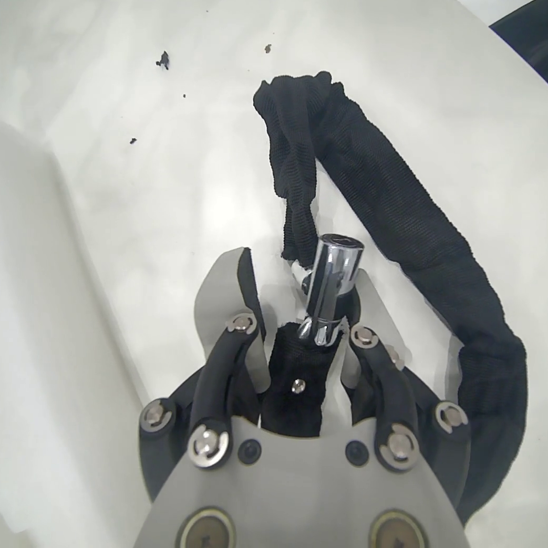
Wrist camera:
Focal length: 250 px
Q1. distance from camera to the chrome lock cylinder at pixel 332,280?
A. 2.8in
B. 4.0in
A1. B

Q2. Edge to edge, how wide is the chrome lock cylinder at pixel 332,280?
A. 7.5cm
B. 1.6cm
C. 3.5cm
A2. B

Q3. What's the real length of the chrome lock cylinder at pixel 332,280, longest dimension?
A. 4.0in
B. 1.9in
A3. B

